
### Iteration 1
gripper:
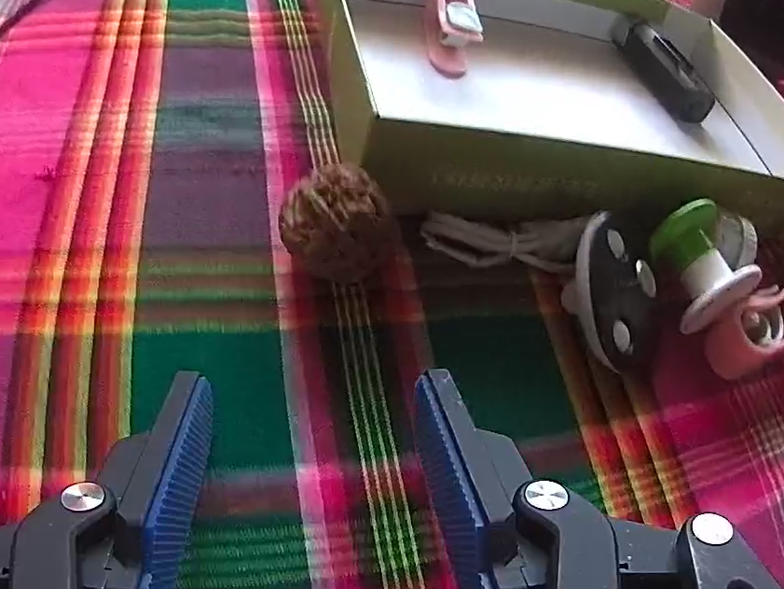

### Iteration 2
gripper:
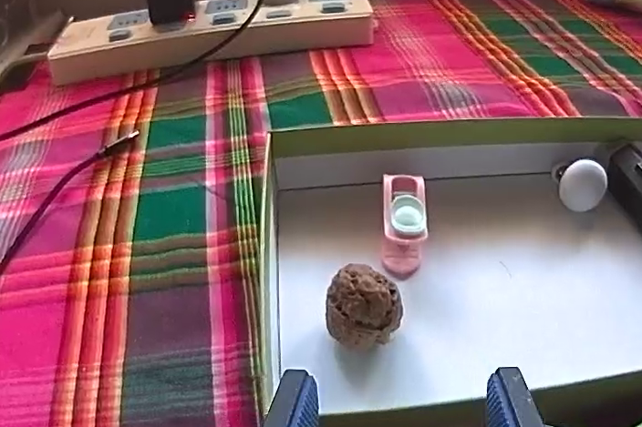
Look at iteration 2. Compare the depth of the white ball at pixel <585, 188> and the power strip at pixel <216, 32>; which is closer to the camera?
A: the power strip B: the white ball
B
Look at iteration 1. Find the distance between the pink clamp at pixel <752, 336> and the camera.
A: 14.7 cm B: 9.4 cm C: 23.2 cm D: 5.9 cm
A
